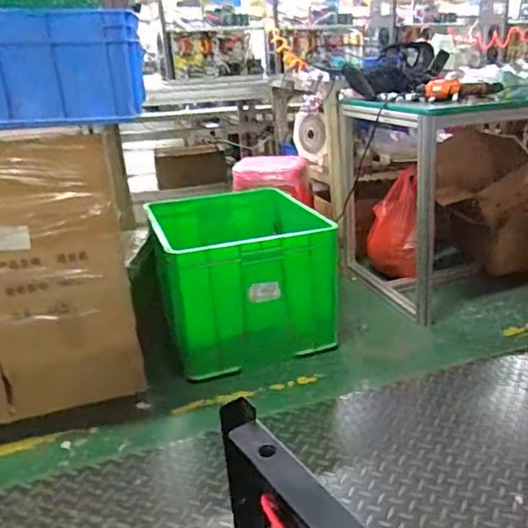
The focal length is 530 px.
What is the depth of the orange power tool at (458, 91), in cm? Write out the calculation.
Edges: (423, 89), (503, 89)
True span across the line of sight ≈ 25.3 cm
Span in the image = 503 − 423 = 80 px
Depth = focal length × true span ÷ span in the image = 530 × 25.3 ÷ 80 = 167.6 cm
